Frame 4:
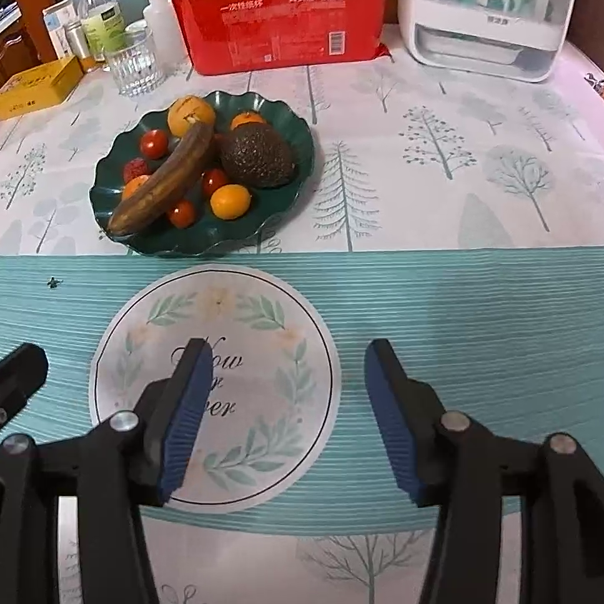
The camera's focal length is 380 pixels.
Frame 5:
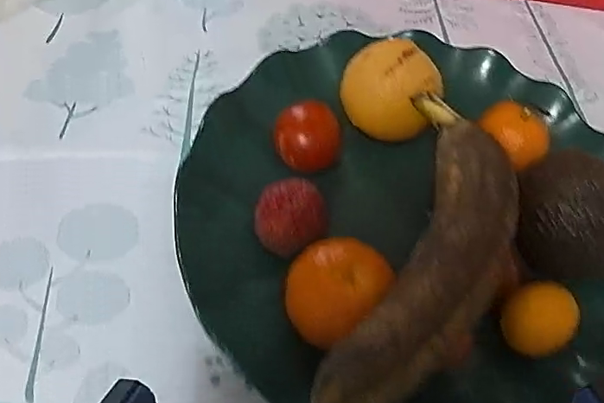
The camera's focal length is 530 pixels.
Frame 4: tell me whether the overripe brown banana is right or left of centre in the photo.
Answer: left
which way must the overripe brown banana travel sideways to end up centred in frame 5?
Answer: left
